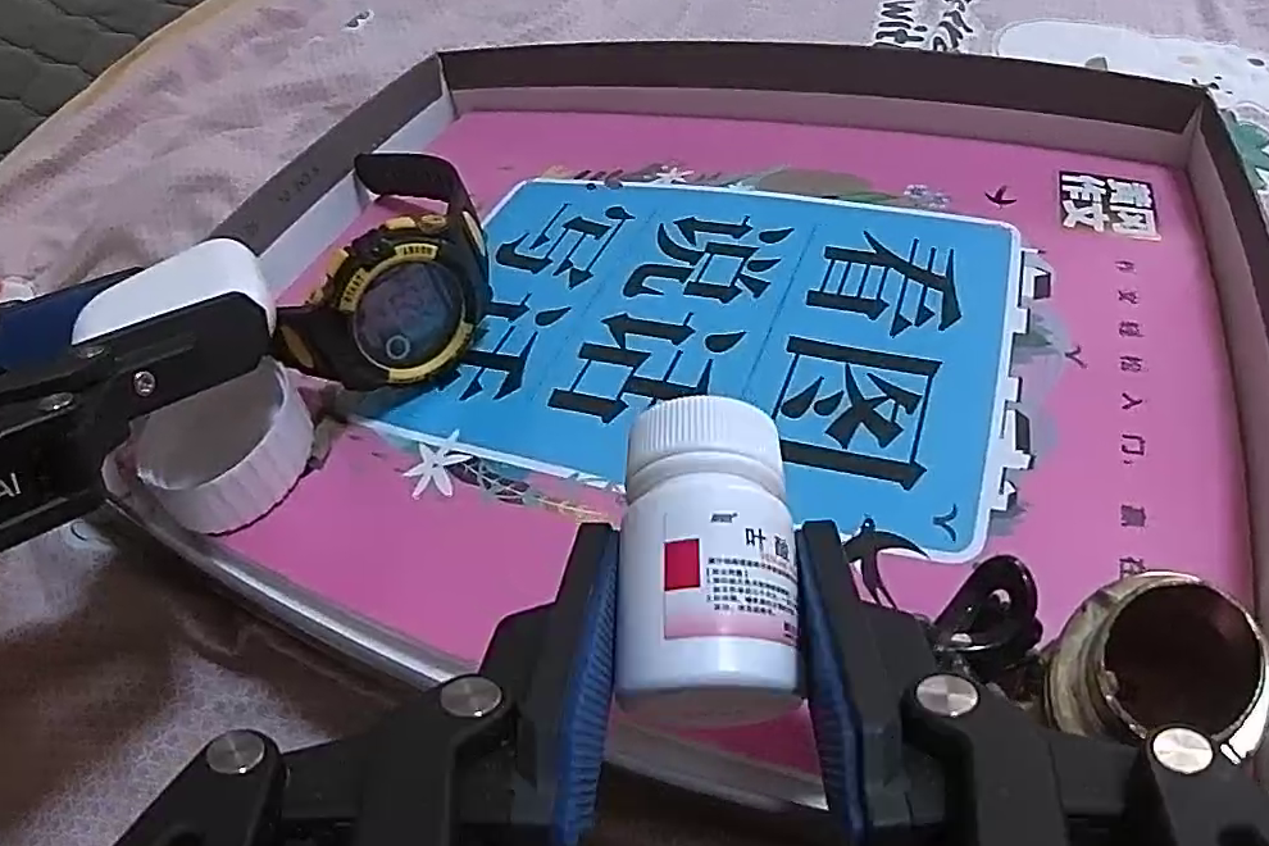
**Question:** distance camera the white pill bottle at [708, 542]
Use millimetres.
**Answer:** 104

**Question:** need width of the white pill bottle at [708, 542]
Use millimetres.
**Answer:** 24

